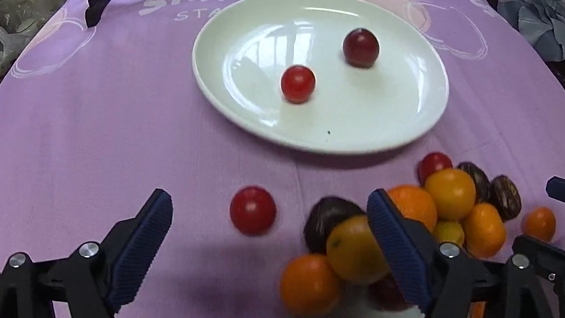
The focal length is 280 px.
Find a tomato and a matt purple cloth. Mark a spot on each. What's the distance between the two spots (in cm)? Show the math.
Tomato: at (251, 206), depth ≈ 16.7 cm
Matt purple cloth: at (100, 116), depth ≈ 24.0 cm
Difference across the image ≈ 16.6 cm
Depth difference = 24.0 - 16.7 = 7.3 cm
Distance = √(difference across the image² + depth difference²) = √(16.6² + 7.3²) = 18.1 cm
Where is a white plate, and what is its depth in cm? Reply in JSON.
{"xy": [377, 108], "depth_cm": 24.6}
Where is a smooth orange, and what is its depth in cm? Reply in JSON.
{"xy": [415, 205], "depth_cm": 15.0}
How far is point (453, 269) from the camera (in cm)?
5.6
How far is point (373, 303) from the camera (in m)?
0.146
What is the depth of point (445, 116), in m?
0.248
